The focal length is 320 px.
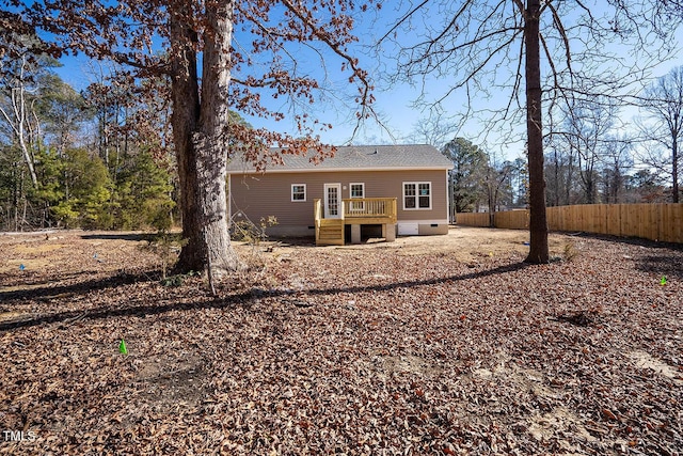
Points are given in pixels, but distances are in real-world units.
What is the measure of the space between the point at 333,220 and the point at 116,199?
14.6 metres

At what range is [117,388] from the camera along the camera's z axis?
8.14 feet

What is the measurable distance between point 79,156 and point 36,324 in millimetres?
18699

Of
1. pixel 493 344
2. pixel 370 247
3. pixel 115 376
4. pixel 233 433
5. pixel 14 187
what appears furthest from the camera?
pixel 14 187

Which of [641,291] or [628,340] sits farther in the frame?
[641,291]

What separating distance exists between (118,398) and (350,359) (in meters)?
1.80

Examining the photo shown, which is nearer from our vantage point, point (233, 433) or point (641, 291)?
point (233, 433)

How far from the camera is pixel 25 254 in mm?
8422

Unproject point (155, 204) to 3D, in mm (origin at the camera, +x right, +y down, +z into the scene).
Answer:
(-9475, -1195, 16438)

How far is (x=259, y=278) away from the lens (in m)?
5.32

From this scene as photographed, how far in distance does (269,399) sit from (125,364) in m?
1.48

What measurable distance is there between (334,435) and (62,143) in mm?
28859

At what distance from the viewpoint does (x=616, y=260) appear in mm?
7438

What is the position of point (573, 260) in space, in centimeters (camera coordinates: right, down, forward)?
(513, 71, 714)

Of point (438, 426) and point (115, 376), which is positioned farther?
point (115, 376)

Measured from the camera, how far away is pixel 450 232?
16.8 metres

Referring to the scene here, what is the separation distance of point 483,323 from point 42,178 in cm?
2392

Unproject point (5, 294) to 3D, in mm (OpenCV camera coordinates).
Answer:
(-5134, 1012, 4941)

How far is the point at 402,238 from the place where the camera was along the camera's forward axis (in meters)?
13.9

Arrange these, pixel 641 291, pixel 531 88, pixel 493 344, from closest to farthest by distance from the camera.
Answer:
pixel 493 344
pixel 641 291
pixel 531 88

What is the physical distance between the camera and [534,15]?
6.19 meters

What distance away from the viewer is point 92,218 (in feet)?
58.1

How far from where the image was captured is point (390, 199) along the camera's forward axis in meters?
12.5
